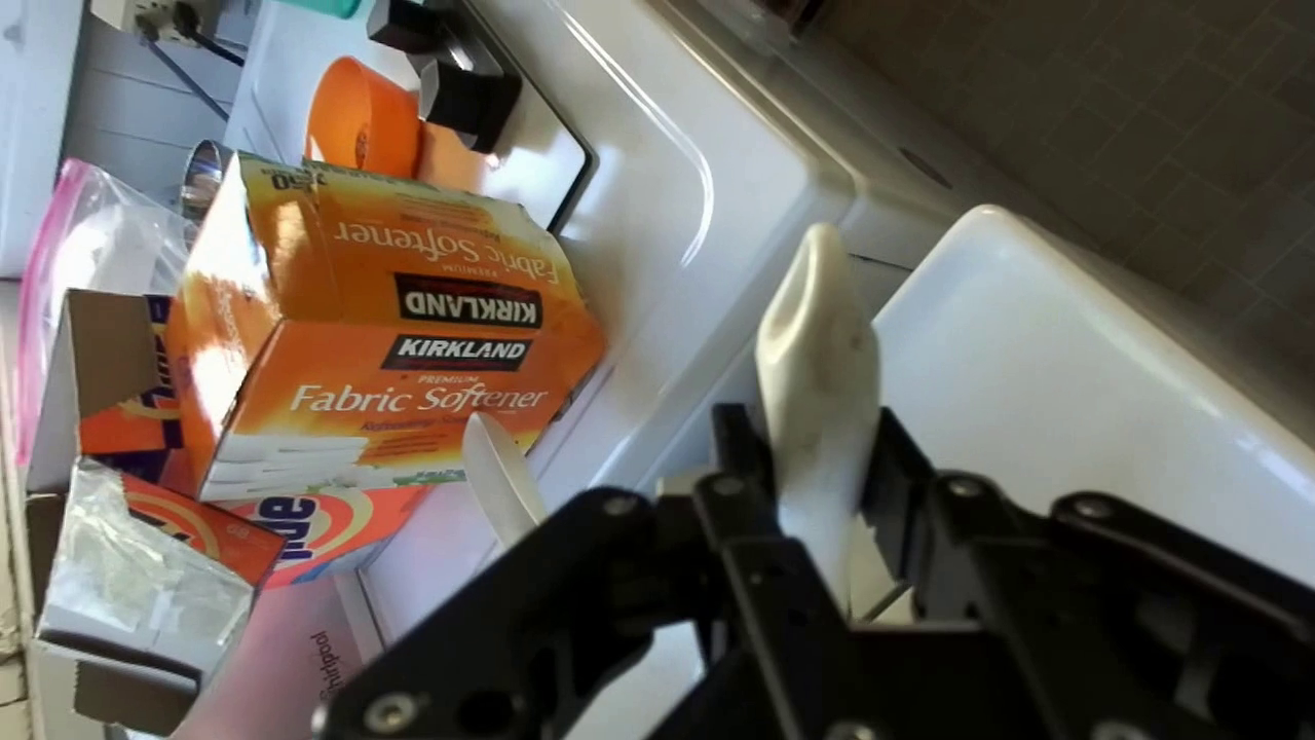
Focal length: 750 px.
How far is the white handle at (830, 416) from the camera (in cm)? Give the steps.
True size ≈ 2.3 cm
Edges: (763, 416), (878, 416)
Size in pixels = 878 - 763 = 115 px
Distance = focal length * true size / size in pixels = 750 * 2.3 / 115 = 15.0 cm
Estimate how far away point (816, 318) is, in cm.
14.6
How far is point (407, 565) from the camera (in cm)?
60.1
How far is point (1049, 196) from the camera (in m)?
1.174
